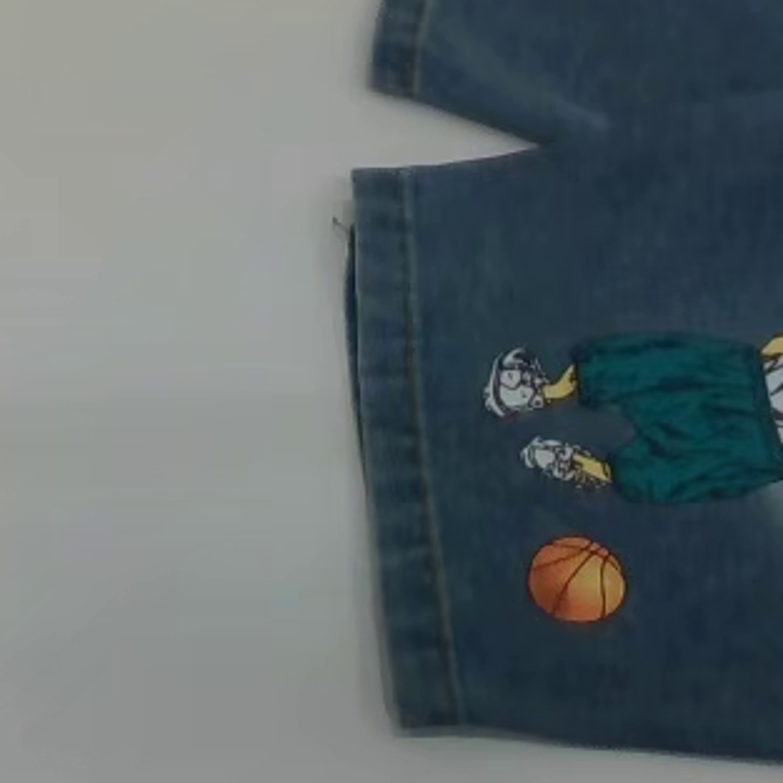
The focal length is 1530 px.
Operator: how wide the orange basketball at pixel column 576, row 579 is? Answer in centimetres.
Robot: about 2.7 centimetres
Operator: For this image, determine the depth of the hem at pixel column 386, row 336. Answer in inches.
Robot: about 19.0 inches
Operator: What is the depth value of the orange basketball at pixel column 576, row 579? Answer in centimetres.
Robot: about 43.5 centimetres
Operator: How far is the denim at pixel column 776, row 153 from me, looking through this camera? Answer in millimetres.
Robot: about 482 millimetres
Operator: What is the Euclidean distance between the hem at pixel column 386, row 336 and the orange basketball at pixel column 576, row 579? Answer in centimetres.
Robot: about 10.4 centimetres
